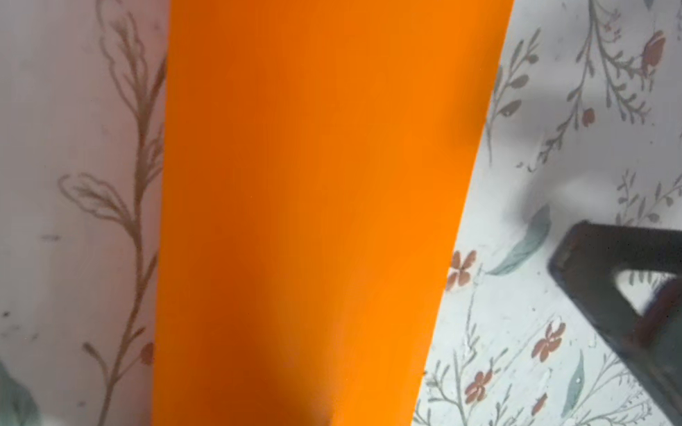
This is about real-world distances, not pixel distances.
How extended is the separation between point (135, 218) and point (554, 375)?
7.09 inches

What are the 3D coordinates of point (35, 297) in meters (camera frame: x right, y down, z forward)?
(-0.052, 0.014, 0.071)

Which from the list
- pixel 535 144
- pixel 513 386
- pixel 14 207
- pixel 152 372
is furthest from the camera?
pixel 513 386

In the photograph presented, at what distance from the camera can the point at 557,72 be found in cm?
14.0

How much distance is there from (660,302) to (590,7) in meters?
0.075

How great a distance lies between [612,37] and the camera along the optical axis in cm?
15.0

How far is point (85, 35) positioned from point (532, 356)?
178 millimetres

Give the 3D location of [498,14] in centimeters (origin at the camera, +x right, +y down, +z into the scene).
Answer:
(3.2, -4.0, 10.8)

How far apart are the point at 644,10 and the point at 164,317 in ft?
0.511

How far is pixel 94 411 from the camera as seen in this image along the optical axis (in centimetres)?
8.5

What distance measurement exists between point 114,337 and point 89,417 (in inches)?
0.67

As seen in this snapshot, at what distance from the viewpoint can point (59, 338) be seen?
7.6 cm

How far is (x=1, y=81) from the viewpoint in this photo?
2.30 inches

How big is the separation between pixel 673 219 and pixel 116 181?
0.721 feet

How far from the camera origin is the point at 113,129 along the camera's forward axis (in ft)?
0.232

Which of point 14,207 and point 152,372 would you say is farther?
point 152,372

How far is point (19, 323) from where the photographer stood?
70 mm

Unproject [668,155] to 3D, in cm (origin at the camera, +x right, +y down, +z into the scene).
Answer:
(11.3, -1.9, 19.6)

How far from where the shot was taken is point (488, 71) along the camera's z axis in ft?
0.371

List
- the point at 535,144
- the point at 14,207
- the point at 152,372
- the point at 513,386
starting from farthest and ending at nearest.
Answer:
the point at 513,386
the point at 535,144
the point at 152,372
the point at 14,207

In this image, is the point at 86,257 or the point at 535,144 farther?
the point at 535,144

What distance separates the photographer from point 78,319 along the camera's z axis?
0.252ft

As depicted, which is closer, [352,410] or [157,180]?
[157,180]
